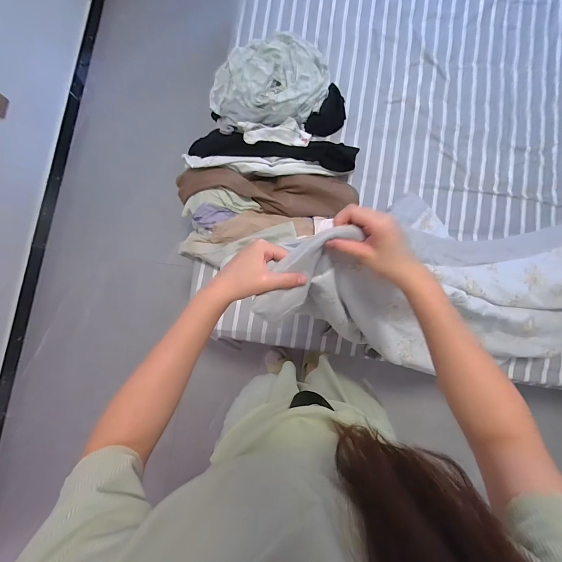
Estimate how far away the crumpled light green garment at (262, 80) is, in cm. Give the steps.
Edges: (212, 84), (330, 84)
True span: about 37.0 cm
Span in the image = 330 - 212 = 118 px
Focal length: about 290 px
Distance from the camera = focal length * true span / span in the image = 290 * 37.0 / 118 = 90.9 cm
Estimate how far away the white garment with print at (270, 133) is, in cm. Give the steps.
Edges: (238, 131), (311, 134)
True span: about 21.7 cm
Span in the image = sqrt((311 - 238)^2 + (134 - 131)^2) = 73 px
Distance from the camera = focal length * true span / span in the image = 290 * 21.7 / 73 = 86.2 cm
